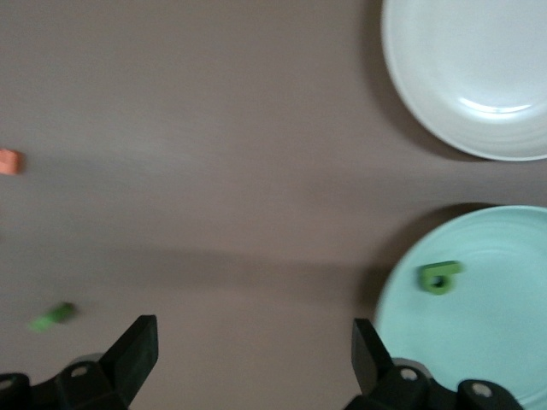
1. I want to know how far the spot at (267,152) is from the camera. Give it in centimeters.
I'd estimate 26.8 cm.
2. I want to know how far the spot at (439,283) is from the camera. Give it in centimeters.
I'd estimate 26.7 cm.
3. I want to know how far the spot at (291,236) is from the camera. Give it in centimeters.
I'd estimate 27.5 cm.
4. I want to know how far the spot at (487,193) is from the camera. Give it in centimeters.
I'd estimate 26.5 cm.
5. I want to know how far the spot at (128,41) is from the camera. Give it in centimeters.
I'd estimate 26.2 cm.
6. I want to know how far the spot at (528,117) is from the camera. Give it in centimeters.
I'd estimate 25.3 cm.
